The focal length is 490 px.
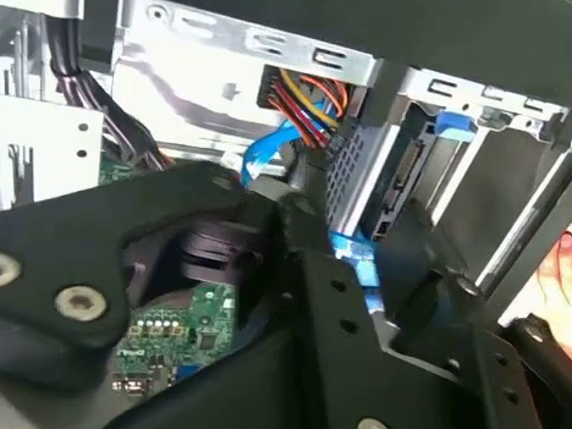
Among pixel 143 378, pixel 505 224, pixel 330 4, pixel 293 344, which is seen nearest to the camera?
pixel 293 344

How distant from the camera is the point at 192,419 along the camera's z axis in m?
0.07

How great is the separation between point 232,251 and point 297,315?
0.098 feet

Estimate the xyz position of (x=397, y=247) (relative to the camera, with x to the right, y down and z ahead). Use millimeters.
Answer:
(35, 10, 149)

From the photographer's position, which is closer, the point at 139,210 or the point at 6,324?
the point at 6,324

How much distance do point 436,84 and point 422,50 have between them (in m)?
0.02

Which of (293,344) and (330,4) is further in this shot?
(330,4)

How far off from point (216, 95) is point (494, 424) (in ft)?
1.01

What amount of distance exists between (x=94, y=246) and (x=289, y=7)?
0.10 metres

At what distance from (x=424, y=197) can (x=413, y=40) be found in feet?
0.29

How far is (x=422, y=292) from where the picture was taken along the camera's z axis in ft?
0.43

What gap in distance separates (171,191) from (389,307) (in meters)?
0.07

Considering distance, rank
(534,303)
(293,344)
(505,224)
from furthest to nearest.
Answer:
(534,303) > (505,224) > (293,344)

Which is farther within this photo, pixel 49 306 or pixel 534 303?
pixel 534 303

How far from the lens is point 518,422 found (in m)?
0.08

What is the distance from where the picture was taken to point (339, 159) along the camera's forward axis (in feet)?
0.87

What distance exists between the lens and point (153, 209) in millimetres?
95

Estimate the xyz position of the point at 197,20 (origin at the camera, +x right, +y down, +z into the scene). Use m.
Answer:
(-0.026, -0.058, 0.148)

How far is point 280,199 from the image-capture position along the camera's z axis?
0.395ft

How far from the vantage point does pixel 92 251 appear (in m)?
0.08

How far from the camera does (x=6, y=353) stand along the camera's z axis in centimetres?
6.4

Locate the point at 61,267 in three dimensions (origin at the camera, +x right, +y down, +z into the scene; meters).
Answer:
(-0.033, 0.008, 0.074)

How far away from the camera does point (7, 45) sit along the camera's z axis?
17.0 cm
